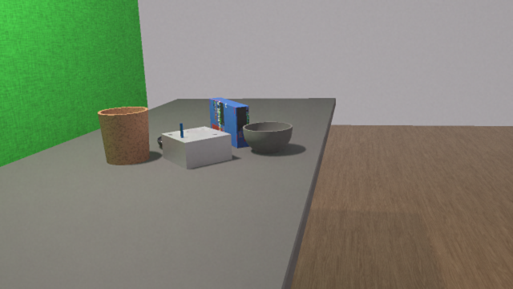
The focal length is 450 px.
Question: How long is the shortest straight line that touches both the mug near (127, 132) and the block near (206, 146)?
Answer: 2.6 centimeters

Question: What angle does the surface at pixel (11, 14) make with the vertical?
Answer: 0°

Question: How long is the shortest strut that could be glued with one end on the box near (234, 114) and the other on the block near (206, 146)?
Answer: 5.4 centimeters

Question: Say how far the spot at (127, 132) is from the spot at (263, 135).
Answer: 25.9 centimeters

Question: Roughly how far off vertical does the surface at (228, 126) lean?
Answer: 0°

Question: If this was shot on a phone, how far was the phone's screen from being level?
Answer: 76°

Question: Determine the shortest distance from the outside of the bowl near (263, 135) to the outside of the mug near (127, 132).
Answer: 18.9 centimeters

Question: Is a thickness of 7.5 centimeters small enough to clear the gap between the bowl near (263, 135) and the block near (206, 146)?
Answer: no

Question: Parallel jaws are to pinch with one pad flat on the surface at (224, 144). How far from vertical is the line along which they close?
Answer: 90°

